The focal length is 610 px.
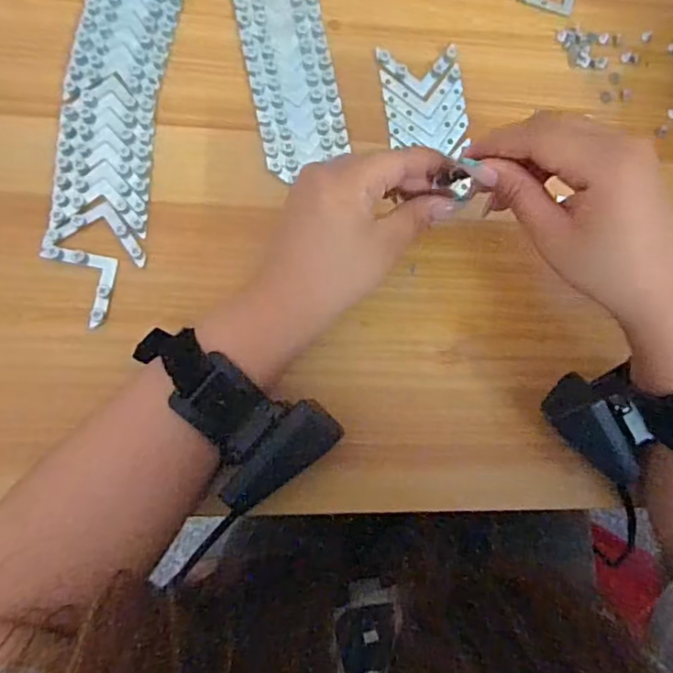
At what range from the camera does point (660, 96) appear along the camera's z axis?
0.410 meters

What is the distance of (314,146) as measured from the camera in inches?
15.32

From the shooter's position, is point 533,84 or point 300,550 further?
point 533,84

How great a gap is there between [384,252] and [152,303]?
0.480 feet

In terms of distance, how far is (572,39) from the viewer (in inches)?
15.98

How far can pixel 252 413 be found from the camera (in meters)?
0.328

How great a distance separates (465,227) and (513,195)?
0.113 metres

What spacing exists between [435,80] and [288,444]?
0.819ft

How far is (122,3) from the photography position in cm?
39.2

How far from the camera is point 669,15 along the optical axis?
16.16 inches

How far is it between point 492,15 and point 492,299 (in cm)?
19.2

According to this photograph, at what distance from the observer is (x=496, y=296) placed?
39.4 cm

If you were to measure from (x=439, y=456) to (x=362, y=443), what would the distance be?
4.8cm

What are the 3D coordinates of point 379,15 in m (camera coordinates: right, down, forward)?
(0.029, -0.211, 0.408)

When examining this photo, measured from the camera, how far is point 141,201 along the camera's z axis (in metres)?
0.380

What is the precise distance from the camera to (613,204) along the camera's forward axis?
0.268m

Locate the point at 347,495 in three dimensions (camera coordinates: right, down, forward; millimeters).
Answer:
(7, 92, 350)

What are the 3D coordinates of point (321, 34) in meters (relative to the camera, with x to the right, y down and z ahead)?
(-0.009, -0.191, 0.397)

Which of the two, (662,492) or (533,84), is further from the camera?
(533,84)

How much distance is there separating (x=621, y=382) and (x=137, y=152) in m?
0.314

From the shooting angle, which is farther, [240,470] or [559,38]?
[559,38]
